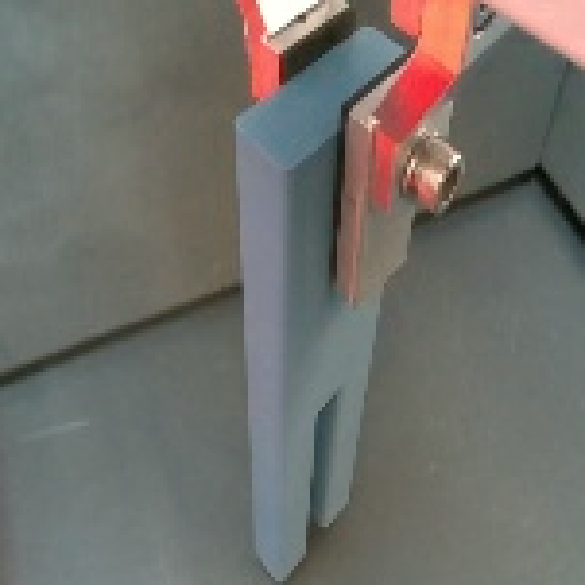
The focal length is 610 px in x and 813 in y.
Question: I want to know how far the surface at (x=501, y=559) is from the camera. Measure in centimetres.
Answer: about 24.2 cm

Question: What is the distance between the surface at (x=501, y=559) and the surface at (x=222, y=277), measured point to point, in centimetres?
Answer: about 16.1 cm

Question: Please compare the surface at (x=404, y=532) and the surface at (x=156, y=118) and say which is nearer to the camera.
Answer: the surface at (x=404, y=532)

